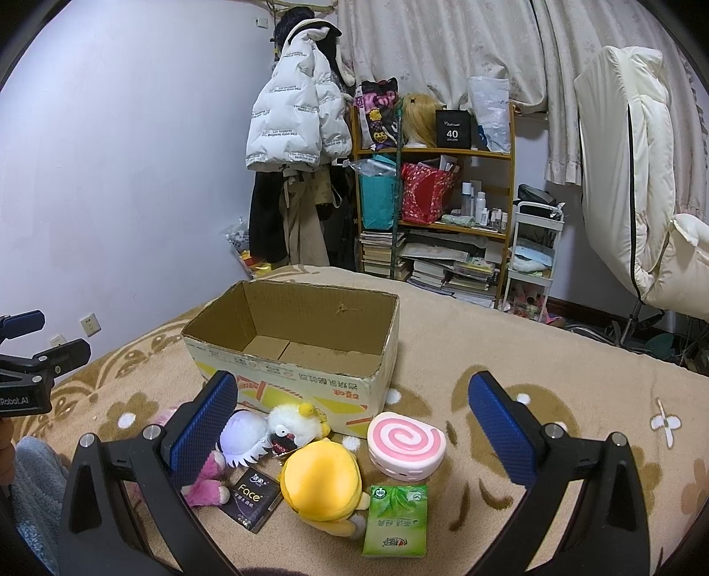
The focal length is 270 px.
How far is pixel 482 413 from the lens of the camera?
87 millimetres

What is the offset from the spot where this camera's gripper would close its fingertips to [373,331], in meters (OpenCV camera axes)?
(0.026, 0.015, 0.243)

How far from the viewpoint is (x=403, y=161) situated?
104.7 cm

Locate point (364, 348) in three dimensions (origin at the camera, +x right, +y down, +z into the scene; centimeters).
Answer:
(1.6, 8.0, 39.3)

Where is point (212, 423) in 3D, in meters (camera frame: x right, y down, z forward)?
(-0.048, 0.044, 0.077)

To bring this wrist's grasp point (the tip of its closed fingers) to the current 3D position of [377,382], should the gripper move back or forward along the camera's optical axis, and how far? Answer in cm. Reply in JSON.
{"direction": "forward", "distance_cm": 11.0}

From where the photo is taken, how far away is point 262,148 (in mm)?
871

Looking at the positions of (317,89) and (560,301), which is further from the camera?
(560,301)

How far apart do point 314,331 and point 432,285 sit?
0.910 metres

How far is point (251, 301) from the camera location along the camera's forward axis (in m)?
0.410

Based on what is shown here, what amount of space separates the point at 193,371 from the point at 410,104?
3.874 feet

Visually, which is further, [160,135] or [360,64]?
[360,64]

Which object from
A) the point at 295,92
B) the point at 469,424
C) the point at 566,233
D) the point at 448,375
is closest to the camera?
the point at 469,424

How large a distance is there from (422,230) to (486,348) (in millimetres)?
864

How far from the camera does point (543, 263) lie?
87.4 centimetres

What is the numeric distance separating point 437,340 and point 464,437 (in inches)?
7.33

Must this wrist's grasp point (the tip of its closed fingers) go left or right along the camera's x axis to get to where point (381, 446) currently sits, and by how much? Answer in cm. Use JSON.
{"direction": "right", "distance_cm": 2.5}

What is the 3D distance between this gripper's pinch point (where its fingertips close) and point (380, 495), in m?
0.165

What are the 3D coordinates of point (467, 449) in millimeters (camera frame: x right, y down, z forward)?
(127, 175, 252)

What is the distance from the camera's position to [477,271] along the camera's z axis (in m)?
1.083

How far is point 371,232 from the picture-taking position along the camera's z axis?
1220 mm

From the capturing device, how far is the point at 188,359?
403mm

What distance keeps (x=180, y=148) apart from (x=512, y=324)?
144.0 cm

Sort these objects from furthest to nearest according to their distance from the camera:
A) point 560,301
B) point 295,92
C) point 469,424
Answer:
point 560,301
point 295,92
point 469,424

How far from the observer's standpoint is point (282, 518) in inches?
7.82

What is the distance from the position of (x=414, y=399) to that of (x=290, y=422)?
16.1 cm
